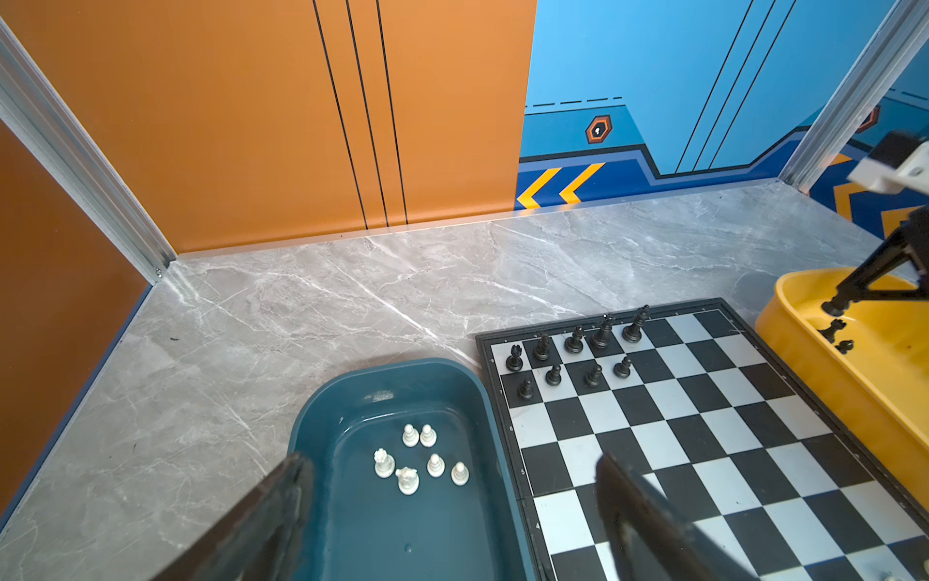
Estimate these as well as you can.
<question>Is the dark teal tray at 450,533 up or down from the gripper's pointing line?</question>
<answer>Down.</answer>
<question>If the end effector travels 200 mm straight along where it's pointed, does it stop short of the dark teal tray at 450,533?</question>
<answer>No.</answer>
